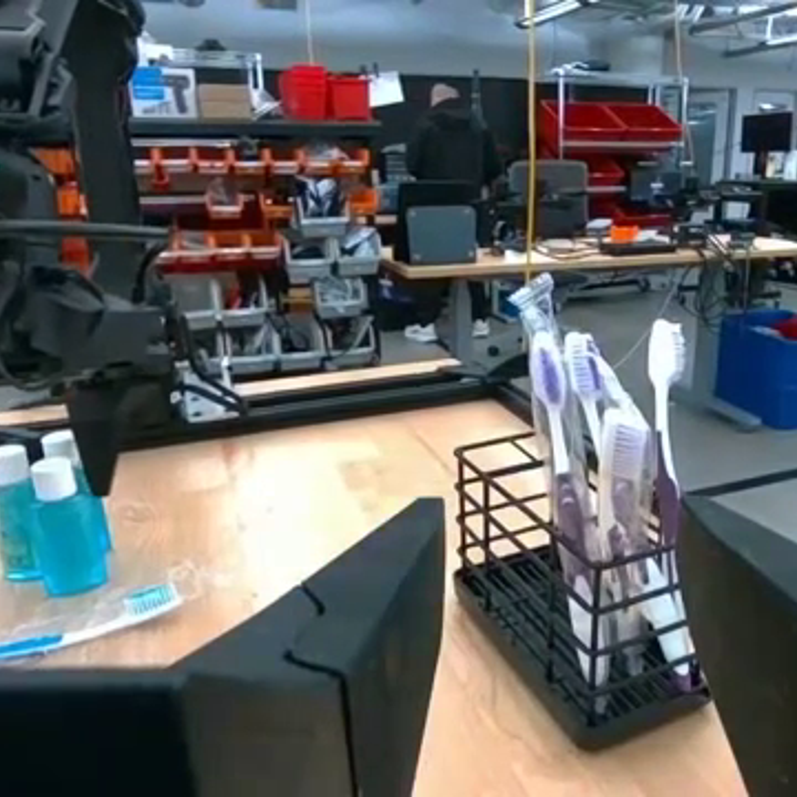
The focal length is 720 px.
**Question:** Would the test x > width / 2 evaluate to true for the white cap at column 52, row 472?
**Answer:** No.

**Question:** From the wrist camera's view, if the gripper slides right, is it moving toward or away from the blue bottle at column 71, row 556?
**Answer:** Away from.

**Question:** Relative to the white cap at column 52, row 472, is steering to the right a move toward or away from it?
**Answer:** Away from.

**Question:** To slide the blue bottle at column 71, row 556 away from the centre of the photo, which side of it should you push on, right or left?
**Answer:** Right.

